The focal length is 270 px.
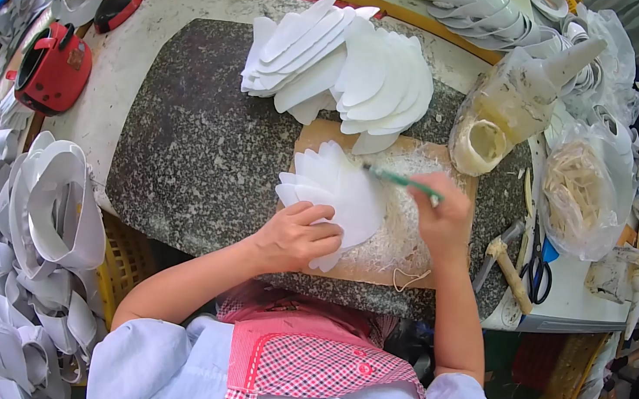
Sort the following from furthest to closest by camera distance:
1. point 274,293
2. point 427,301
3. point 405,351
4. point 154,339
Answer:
1. point 405,351
2. point 274,293
3. point 427,301
4. point 154,339

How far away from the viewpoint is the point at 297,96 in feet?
1.079

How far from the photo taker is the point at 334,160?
1.173ft

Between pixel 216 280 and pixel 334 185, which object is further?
pixel 334 185

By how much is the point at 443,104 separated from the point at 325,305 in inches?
15.10

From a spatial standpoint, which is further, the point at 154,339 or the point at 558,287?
the point at 558,287

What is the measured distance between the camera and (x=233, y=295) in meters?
0.442

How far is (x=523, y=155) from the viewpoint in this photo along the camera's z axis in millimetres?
382

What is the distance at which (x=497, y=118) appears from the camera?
0.315 meters

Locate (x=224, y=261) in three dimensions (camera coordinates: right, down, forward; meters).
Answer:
(-0.113, 0.072, 0.299)

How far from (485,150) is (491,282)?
0.223m

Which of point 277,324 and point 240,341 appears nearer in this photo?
point 240,341

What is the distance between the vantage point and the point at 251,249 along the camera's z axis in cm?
30.6

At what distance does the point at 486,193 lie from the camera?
0.376m

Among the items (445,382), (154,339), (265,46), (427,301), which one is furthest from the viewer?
(427,301)

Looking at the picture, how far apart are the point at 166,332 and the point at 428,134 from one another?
0.429 m

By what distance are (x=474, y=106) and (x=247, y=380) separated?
1.453ft

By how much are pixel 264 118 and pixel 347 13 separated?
197mm

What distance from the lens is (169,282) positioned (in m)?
0.274

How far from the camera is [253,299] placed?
417 mm

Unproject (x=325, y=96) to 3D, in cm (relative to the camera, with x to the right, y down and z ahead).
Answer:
(0.7, -14.7, 36.5)

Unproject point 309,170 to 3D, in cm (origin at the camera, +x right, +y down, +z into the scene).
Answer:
(-1.4, -3.9, 35.1)

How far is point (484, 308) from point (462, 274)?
178 millimetres
